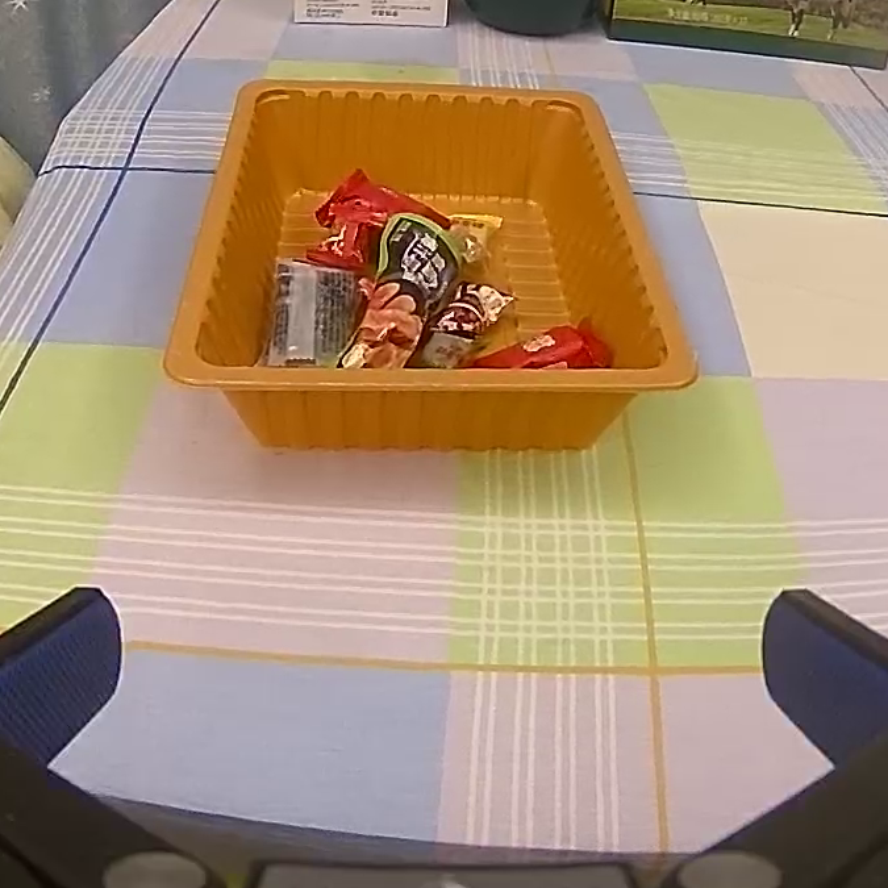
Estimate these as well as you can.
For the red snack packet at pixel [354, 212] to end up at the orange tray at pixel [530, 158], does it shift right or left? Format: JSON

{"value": "right"}

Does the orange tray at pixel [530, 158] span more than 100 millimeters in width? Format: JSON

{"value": true}

